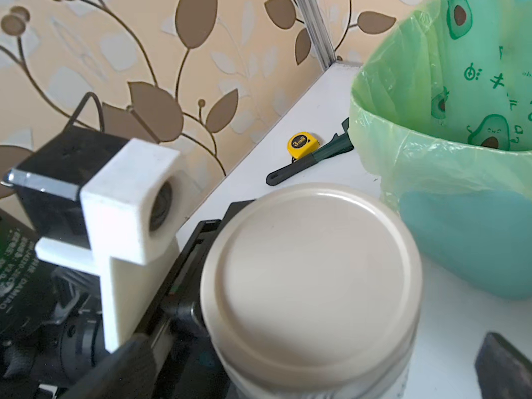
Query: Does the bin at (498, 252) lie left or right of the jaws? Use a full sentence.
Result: Aligning the TCP with the bin at (498, 252) requires a shift to the right.
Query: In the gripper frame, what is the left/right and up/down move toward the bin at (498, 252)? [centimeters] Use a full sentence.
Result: To line the gripper up with the bin at (498, 252) in its own frame, it should move 17.9 centimeters right and 13.0 centimeters down.
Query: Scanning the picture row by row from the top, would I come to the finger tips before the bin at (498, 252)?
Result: No.
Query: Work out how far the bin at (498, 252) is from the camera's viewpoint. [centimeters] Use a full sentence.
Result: The bin at (498, 252) has a depth from the camera of 32.4 centimeters.
